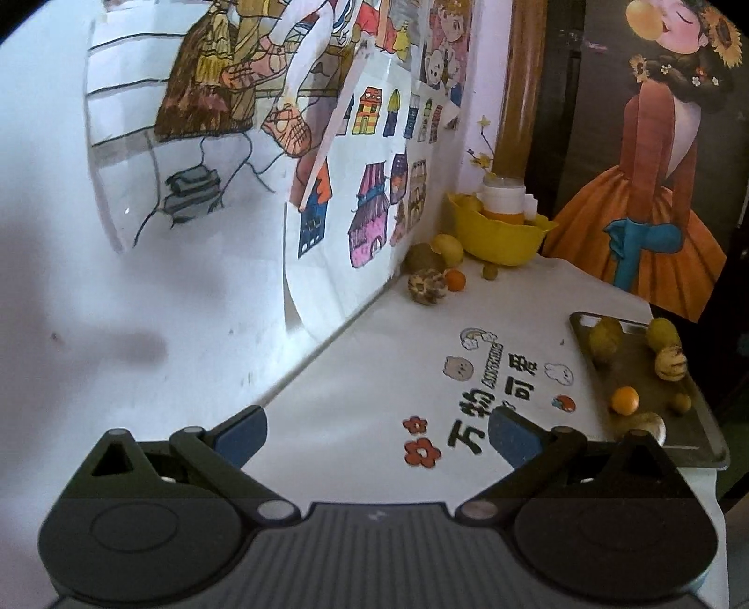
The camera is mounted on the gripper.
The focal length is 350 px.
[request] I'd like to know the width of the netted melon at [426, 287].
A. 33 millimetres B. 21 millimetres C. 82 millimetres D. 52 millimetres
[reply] D. 52 millimetres
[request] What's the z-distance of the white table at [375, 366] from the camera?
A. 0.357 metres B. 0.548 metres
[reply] A. 0.357 metres
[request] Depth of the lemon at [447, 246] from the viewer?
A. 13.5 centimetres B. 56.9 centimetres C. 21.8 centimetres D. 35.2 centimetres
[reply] B. 56.9 centimetres
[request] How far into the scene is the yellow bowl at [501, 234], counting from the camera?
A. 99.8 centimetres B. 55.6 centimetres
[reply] B. 55.6 centimetres
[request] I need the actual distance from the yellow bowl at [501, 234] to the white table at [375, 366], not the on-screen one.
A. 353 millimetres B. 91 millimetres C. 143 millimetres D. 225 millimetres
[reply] A. 353 millimetres
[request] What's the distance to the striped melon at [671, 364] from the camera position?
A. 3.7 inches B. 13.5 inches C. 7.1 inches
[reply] B. 13.5 inches
